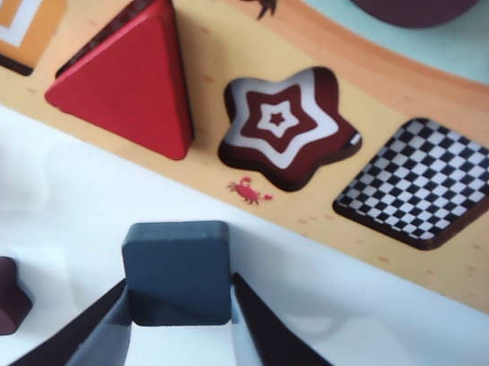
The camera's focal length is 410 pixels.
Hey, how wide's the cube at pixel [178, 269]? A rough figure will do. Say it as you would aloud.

three centimetres

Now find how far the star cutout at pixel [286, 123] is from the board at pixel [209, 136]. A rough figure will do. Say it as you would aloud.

two centimetres

